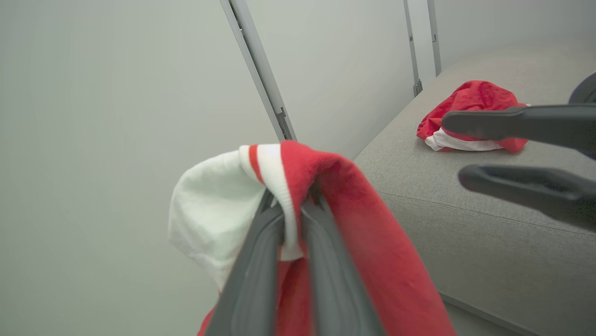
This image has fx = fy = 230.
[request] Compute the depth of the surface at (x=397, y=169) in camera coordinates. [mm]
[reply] 486 millimeters.
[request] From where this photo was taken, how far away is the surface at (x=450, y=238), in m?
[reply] 0.378 meters.
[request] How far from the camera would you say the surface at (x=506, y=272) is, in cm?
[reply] That's 32.9 centimeters.
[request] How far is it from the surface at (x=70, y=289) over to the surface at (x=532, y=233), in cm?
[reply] About 80.6 centimeters.
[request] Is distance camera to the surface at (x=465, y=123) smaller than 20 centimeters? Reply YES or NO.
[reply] YES
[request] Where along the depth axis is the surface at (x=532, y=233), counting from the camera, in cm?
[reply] Looks like 29.9 centimeters.
